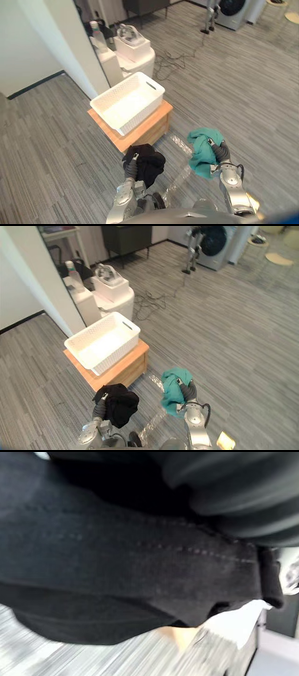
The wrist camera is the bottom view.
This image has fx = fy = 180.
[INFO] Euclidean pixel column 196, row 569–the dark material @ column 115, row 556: 33 mm
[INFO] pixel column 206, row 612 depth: 80 mm
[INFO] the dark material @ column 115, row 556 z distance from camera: 69 mm
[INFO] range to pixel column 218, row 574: 74 mm
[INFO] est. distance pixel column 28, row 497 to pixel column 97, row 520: 27 mm
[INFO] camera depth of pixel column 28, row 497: 70 mm
